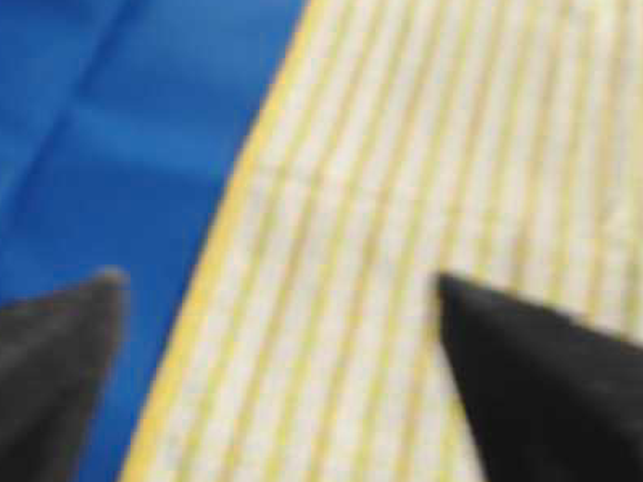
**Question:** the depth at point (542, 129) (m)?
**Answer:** Around 0.416 m

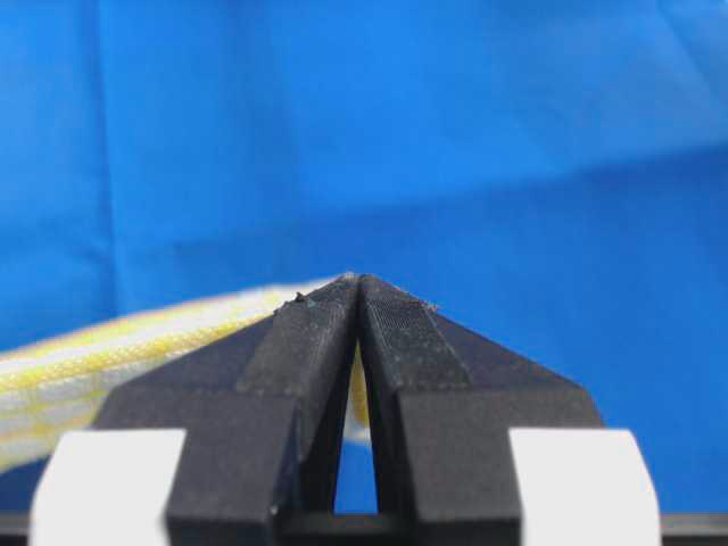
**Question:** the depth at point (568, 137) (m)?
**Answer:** Around 0.304 m

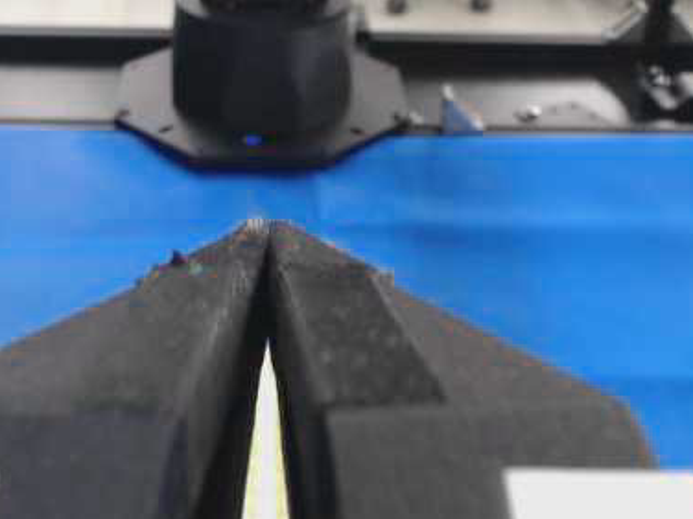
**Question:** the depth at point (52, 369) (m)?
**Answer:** Around 0.101 m

